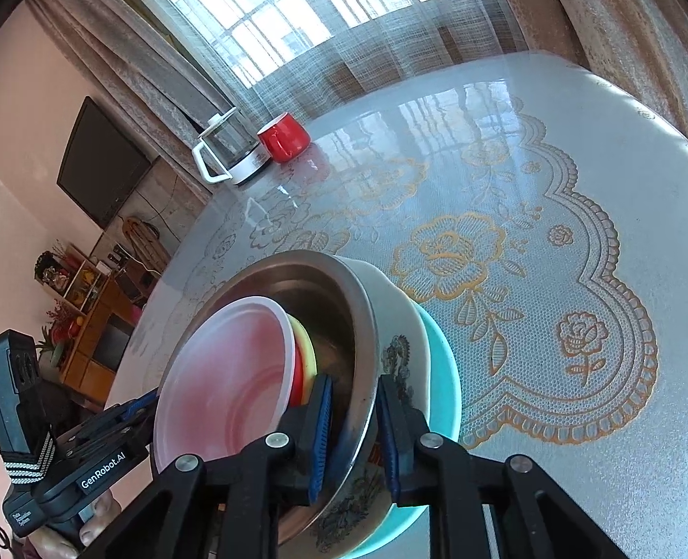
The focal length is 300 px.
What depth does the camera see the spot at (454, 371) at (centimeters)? 14.6
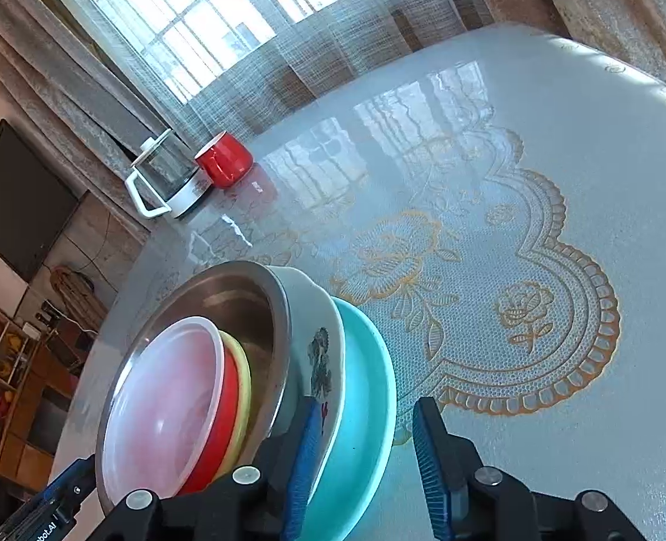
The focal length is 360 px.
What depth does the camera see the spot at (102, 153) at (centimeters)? 98.9
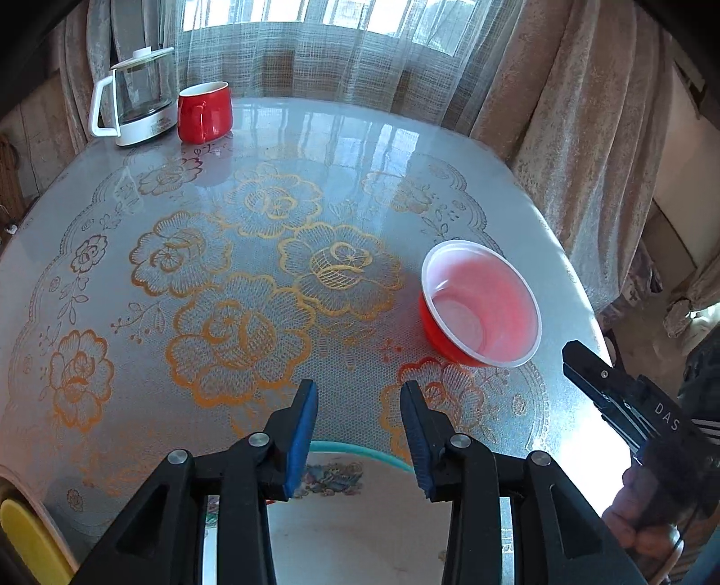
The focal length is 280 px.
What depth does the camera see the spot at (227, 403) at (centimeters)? 16.8
